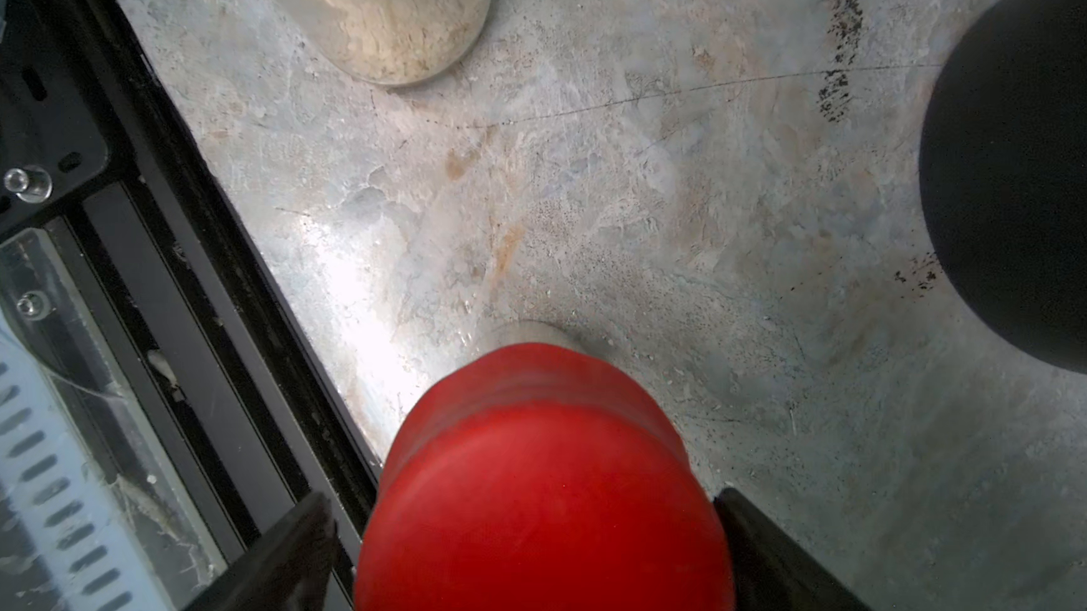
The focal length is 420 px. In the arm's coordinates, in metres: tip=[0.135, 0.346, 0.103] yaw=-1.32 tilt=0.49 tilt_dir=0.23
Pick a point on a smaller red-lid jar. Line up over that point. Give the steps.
Smaller red-lid jar: pixel (539, 500)
Going straight down, the gripper lands at: (514, 513)
Error right in the picture: about 0.004 m
Error up in the picture: about 0.016 m
Picture right, in the arm's axes = (cos(yaw), sin(yaw)) = (cos(-1.32), sin(-1.32)) = (0.248, -0.969)
Picture up, in the arm's axes = (-sin(yaw), cos(yaw)) = (0.969, 0.248)
Move = error right * picture right + error up * picture up = 0.004 * (0.248, -0.969) + 0.016 * (0.969, 0.248) = (0.016, 0.000) m
New position = tip + move = (0.135, 0.346) + (0.016, 0.000) = (0.151, 0.346) m
Distance to move = sqrt(0.016^2 + 0.000^2) = 0.016 m
Already lined up (within 0.02 m)? 0.016 < 0.02, so yes
